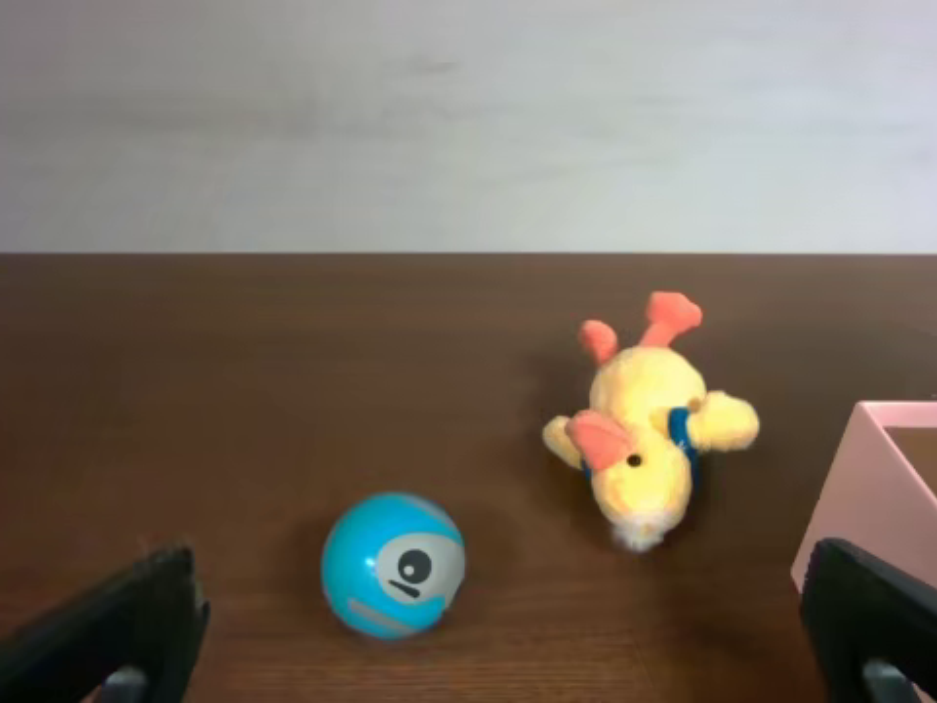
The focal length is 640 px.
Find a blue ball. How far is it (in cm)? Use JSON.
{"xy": [393, 559], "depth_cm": 24.0}
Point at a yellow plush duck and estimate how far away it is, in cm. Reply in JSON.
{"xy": [656, 420], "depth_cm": 32.7}
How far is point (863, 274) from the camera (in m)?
0.606
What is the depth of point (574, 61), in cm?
53.7
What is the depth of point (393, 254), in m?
0.613
